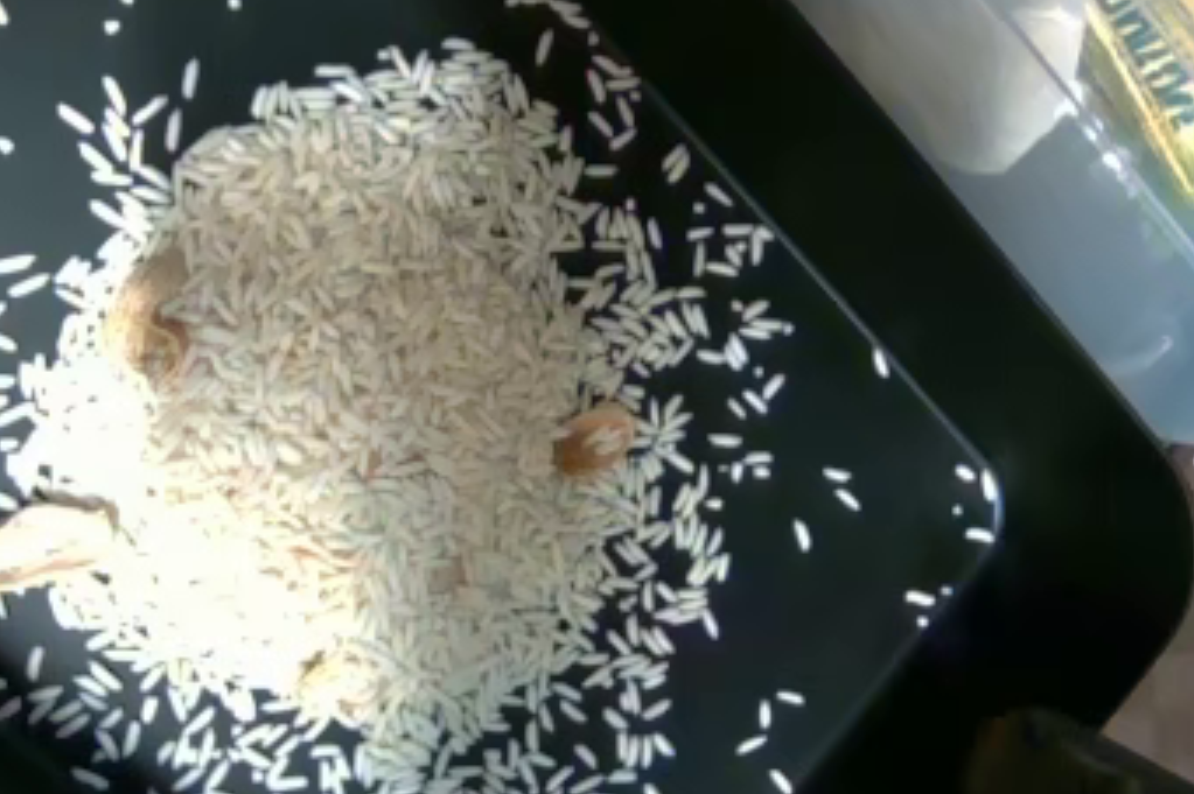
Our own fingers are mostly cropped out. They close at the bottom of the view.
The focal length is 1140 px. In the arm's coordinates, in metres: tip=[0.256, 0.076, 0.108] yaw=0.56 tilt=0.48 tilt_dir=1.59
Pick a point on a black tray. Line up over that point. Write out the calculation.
Black tray: pixel (1048, 634)
Going straight down, the gripper lands at: (283, 529)
Gap right in the image ≈ 0.153 m
Gap up in the image ≈ -0.025 m
Image right, in the arm's axes = (cos(yaw), sin(yaw)) = (cos(0.56), sin(0.56)) = (0.847, 0.531)
Image up, in the arm's axes = (-sin(yaw), cos(yaw)) = (-0.531, 0.847)
Move = gap right * image right + gap up * image up = 0.153 * (0.847, 0.531) + (-0.025) * (-0.531, 0.847) = (0.143, 0.060) m
Target = tip + move = (0.256, 0.076) + (0.143, 0.060) = (0.399, 0.136) m
Distance to move = sqrt(0.143^2 + 0.060^2) = 0.155 m
Lined up to begin with (within 0.02 m)? 0.155 >= 0.02, so no
